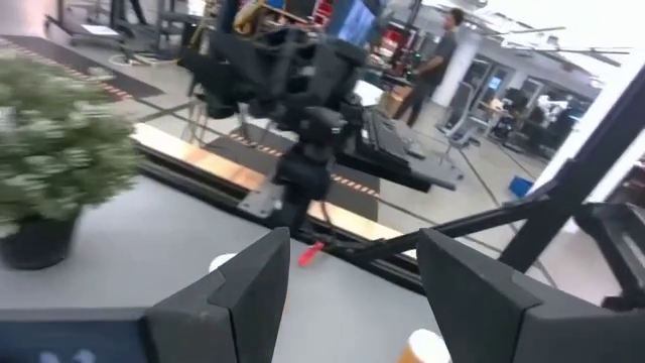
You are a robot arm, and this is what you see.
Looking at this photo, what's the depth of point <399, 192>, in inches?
about 114.3 inches

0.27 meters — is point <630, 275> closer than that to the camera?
no

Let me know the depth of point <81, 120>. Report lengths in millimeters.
about 282 millimeters

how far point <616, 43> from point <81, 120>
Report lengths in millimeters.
about 4747 millimeters

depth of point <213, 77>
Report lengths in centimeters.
about 35.3 centimeters

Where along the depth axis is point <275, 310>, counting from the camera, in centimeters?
about 8.7 centimeters

